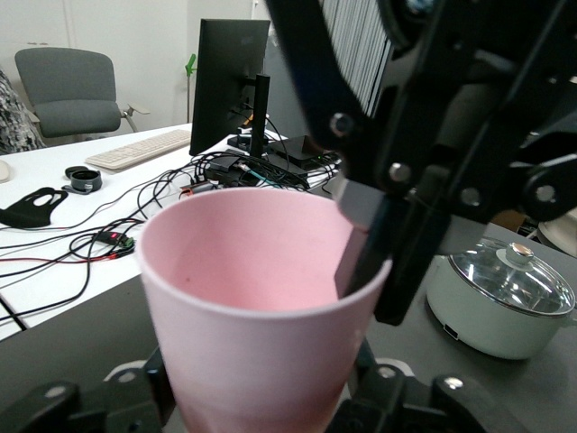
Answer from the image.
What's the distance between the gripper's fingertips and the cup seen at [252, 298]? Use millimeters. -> 31 mm
